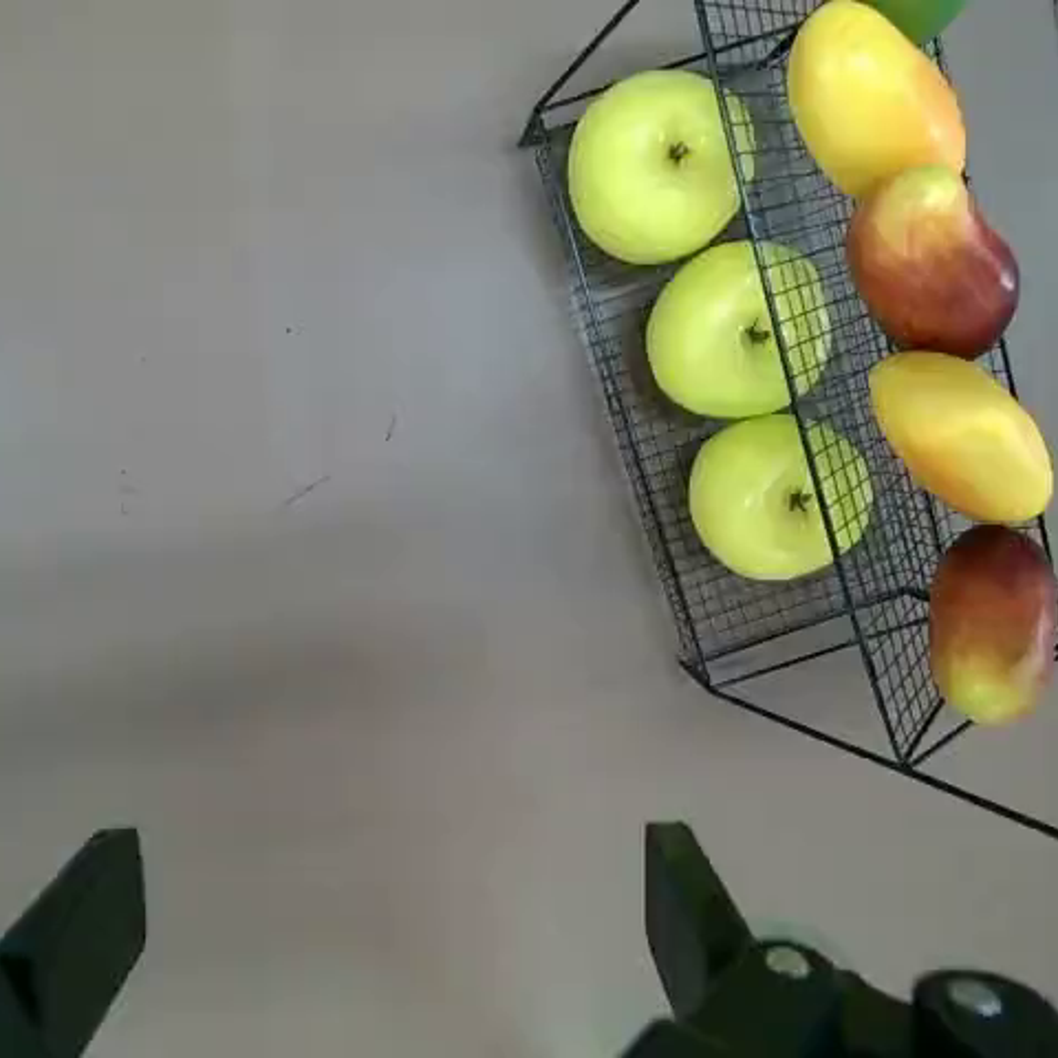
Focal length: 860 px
Depth to the green apple at column 653, row 188, please. (Unit: cm) Just the number.
48.8
4 centimeters of clearance, enough for the green apple at column 653, row 188?
no
